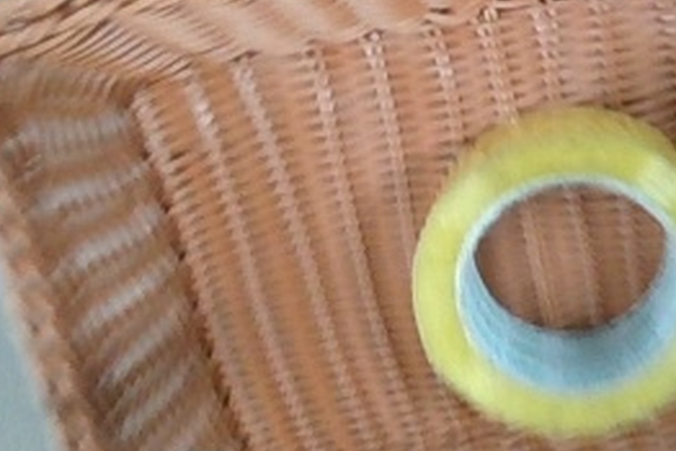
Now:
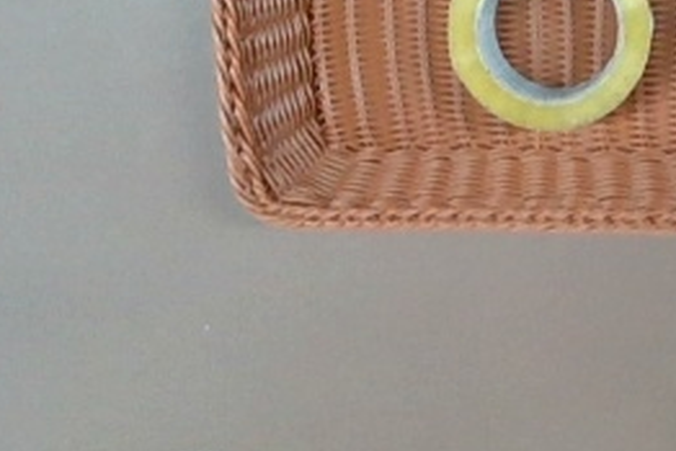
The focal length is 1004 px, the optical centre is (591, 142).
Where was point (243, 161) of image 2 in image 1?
out of view
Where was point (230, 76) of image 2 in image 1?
out of view
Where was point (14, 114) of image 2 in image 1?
out of view
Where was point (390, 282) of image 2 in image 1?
out of view
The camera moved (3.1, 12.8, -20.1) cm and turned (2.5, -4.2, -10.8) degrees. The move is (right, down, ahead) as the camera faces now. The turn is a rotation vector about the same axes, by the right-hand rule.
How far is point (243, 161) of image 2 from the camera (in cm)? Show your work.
Match in image 1: out of view, so can't triangulate
Depth ≈ 56.3 cm
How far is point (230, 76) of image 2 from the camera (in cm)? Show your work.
Match in image 1: out of view, so can't triangulate
Depth ≈ 55.6 cm
